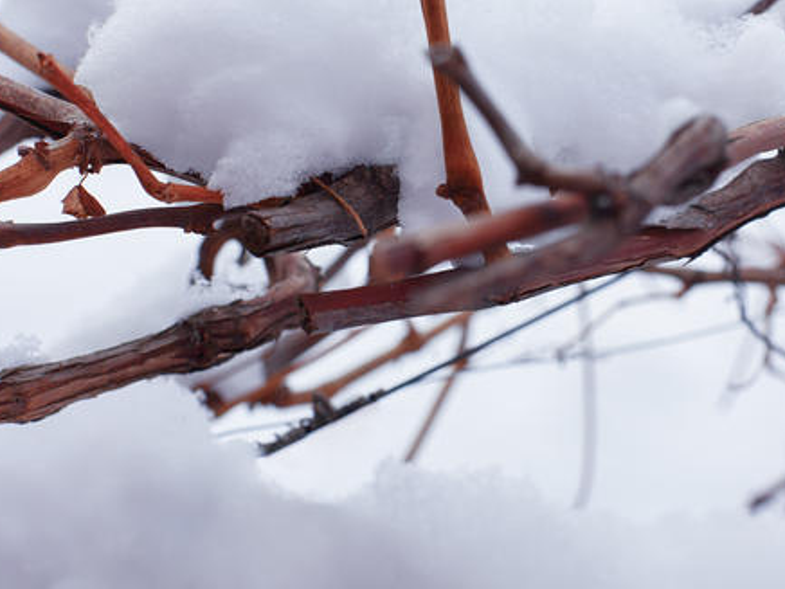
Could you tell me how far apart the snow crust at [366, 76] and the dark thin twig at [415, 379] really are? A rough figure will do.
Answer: 11 cm
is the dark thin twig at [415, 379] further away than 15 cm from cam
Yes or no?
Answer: Yes
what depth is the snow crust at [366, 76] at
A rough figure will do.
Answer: 31 cm
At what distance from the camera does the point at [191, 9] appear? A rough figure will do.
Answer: 31 cm
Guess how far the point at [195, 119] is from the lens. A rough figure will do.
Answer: 31 cm
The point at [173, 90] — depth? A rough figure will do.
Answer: 31 cm
